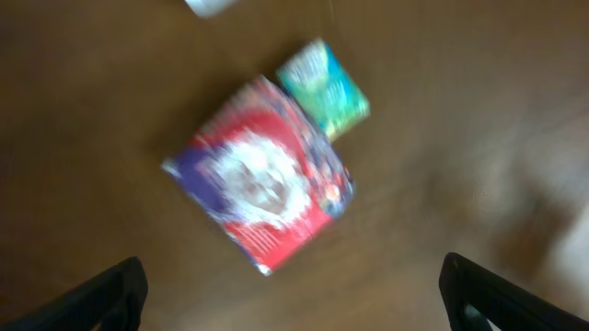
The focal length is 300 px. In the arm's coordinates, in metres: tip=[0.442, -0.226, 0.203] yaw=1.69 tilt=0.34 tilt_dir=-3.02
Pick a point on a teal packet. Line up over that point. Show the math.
Teal packet: pixel (314, 77)
Going straight down, the gripper lands at: (294, 185)
Error right in the picture ~ 0.017 m
Error up in the picture ~ 0.091 m
Picture right, in the arm's axes = (cos(yaw), sin(yaw)) = (cos(1.69), sin(1.69)) = (-0.119, 0.993)
Picture up, in the arm's axes = (-sin(yaw), cos(yaw)) = (-0.993, -0.119)
Move = error right * picture right + error up * picture up = 0.017 * (-0.119, 0.993) + 0.091 * (-0.993, -0.119) = (-0.092, 0.006) m
New position = tip + move = (0.442, -0.226) + (-0.092, 0.006) = (0.350, -0.220) m
Distance to move = sqrt((-0.092)**2 + 0.006**2) = 0.092 m
Already lined up (within 0.02 m)? 0.092 >= 0.02, so no
